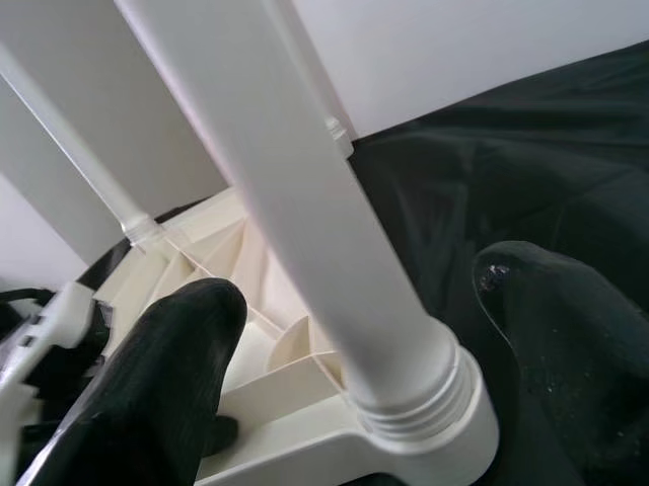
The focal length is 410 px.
- Estimate how far from the lens the point at <621, 54> is.
- about 41.8 cm
- the depth at the point at <472, 155>?
- about 47.3 cm
- Which is the more distant of the point at <438, 237> and the point at <217, 261>?
- the point at <217, 261>
- Report the depth value at the point at <460, 48>.
- about 47.0 cm
- Can you tell how far the point at <510, 88> is from the camera?
- about 47.7 cm
- The point at <81, 158> closer than 110 cm to the lens? (Y/N)
- Y
- Any idea how far the point at <510, 88> is from the point at <460, 48>?
- about 7.5 cm
